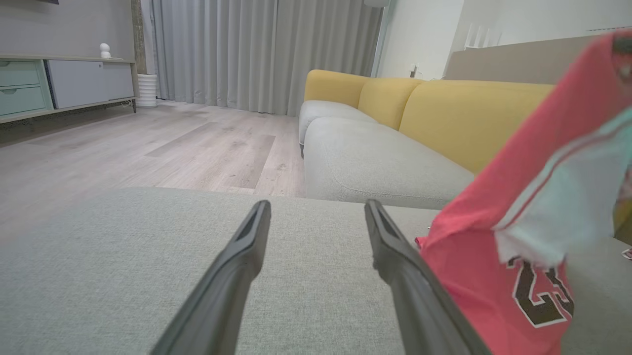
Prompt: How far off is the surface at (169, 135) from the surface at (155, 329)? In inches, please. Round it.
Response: 79 inches

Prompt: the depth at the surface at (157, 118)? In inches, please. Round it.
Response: 90 inches

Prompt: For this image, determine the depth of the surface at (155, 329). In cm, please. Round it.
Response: 19 centimetres

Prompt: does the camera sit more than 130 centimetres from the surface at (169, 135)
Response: yes

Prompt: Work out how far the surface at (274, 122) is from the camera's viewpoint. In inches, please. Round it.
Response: 115 inches

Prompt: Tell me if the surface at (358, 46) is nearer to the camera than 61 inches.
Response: no

